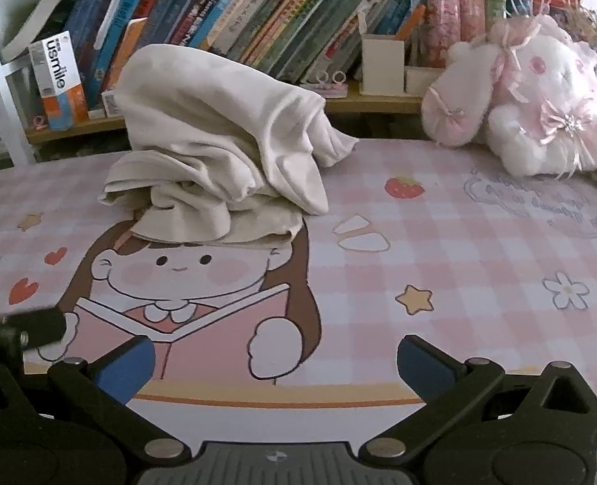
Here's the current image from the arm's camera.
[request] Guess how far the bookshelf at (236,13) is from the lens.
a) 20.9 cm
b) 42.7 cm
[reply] b) 42.7 cm
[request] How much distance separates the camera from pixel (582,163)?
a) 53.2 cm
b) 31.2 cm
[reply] b) 31.2 cm
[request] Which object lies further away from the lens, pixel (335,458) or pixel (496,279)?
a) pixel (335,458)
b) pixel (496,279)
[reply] b) pixel (496,279)
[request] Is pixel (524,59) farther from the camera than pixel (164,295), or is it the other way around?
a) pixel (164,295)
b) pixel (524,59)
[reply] b) pixel (524,59)
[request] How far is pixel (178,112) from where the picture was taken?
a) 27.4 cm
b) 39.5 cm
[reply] a) 27.4 cm
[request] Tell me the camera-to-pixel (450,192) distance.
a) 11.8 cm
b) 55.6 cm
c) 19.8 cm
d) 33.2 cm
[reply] d) 33.2 cm
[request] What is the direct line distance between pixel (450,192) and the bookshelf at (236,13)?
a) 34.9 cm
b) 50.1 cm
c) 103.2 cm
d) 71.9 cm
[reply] a) 34.9 cm
